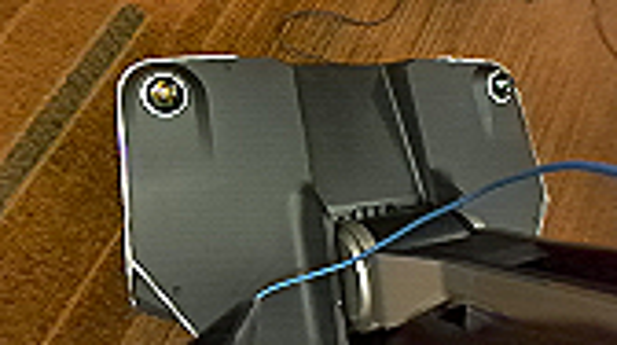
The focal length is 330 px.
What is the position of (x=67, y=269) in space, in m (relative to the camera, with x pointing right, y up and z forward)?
(-0.444, -0.180, 0.615)

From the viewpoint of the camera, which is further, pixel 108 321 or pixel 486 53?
pixel 486 53

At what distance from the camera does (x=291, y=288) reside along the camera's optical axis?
403 mm

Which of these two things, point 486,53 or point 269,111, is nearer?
point 269,111

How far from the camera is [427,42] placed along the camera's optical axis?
906mm

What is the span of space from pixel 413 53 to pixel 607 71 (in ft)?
2.33

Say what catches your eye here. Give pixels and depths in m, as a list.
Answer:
- wooden floor [56, 111]: 0.625 m

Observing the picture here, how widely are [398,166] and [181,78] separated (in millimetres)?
335

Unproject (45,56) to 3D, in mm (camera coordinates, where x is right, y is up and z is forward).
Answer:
(-493, 218, 625)

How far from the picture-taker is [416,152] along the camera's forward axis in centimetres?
52.8

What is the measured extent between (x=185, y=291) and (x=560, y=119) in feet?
3.71

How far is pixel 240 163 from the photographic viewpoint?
415 mm

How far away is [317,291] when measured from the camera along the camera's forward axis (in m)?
0.41

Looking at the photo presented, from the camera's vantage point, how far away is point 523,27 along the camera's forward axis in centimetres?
100.8

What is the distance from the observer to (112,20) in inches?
26.06

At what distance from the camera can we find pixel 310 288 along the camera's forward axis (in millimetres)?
407

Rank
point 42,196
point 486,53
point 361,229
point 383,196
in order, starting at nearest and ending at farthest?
point 361,229
point 383,196
point 42,196
point 486,53

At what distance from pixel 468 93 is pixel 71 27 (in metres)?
0.74
